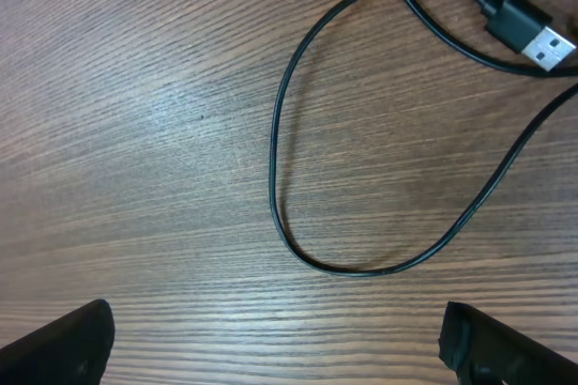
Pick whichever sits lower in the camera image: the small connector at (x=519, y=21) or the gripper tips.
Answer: the gripper tips
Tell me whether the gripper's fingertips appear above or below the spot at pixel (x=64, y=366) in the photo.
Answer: above
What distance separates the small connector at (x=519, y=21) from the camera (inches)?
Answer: approximately 4.9 inches
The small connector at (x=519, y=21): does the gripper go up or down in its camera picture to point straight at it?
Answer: up
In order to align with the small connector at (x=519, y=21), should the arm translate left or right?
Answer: right
